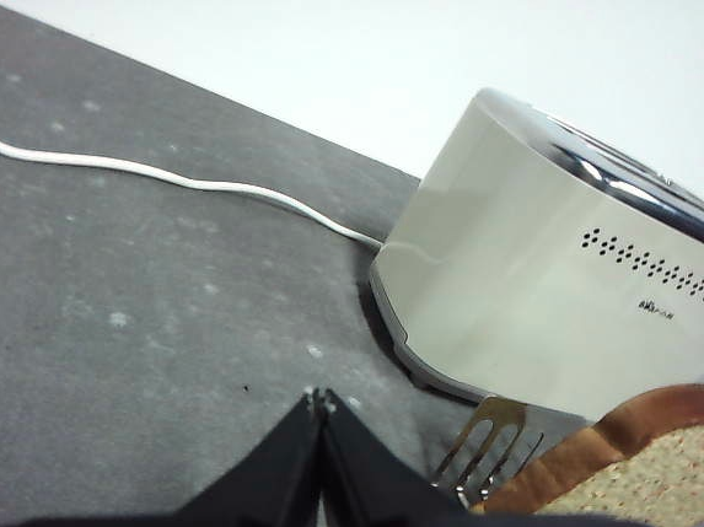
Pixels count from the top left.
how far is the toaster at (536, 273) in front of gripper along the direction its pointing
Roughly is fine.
21 centimeters
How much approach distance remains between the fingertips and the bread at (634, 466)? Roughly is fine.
7 centimeters
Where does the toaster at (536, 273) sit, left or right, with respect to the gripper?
right
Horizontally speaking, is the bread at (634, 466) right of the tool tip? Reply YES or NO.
YES
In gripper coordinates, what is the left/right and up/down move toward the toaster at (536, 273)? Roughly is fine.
right: 13 centimeters; down: 3 centimeters
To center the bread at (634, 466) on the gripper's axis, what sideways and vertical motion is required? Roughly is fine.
right: 12 centimeters; down: 7 centimeters
